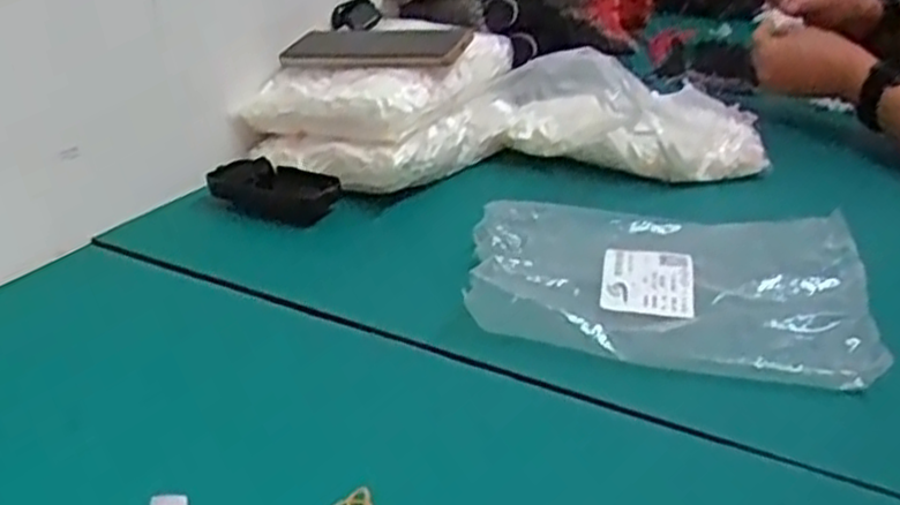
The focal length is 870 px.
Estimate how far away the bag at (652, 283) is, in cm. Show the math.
Opposite edges: (466, 304), (891, 353)
Real size ≈ 28.5 cm
Size in pixels = sqrt((891 - 466)^2 + (353 - 304)^2) = 428 px
Distance = focal length * real size / size in pixels = 870 * 28.5 / 428 = 57.9 cm
